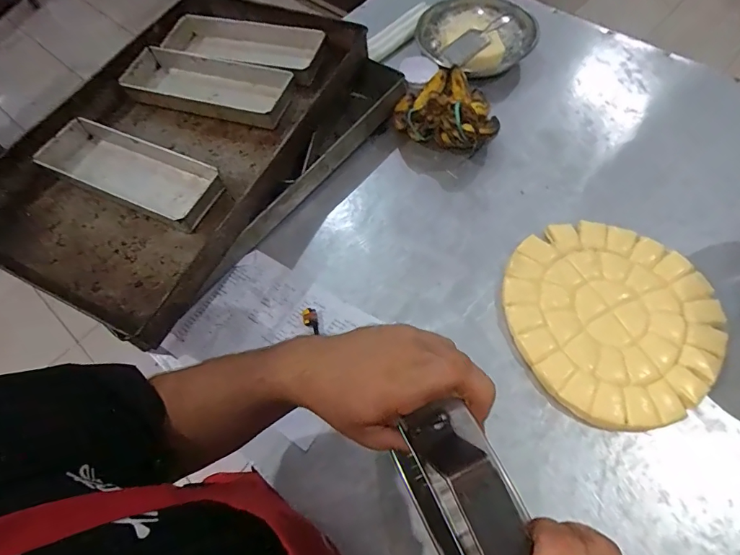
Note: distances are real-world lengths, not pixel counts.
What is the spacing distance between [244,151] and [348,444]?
0.515 m

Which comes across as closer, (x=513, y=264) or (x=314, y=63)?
(x=513, y=264)

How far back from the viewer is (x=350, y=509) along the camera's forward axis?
0.555m

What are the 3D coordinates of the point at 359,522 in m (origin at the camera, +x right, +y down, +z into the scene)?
(-0.013, 0.307, 0.548)

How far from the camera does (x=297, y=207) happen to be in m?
0.754

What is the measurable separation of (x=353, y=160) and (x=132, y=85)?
41.4 centimetres

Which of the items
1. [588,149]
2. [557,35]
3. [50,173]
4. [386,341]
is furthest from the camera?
[557,35]

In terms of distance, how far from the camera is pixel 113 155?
0.760 metres

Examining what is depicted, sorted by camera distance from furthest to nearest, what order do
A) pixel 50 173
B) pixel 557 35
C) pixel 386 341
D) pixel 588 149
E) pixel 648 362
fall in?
1. pixel 557 35
2. pixel 588 149
3. pixel 50 173
4. pixel 648 362
5. pixel 386 341

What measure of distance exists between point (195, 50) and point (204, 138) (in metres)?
0.203

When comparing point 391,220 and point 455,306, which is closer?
point 455,306

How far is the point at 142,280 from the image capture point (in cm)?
63.7

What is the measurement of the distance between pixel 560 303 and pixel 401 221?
0.275 meters

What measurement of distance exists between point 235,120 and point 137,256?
29.4 cm

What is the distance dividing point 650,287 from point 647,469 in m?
0.249

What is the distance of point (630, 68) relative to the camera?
0.876 meters

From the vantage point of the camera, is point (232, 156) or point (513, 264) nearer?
point (513, 264)

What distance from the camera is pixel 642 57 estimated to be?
0.883 meters

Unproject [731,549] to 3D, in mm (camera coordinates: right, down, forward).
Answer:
(413, 311, 499)

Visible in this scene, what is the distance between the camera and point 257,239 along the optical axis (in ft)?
2.343

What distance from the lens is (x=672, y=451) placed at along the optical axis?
55.4 cm

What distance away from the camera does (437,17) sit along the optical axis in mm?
912

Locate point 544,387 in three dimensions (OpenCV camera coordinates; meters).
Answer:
(0.235, 0.148, 0.589)
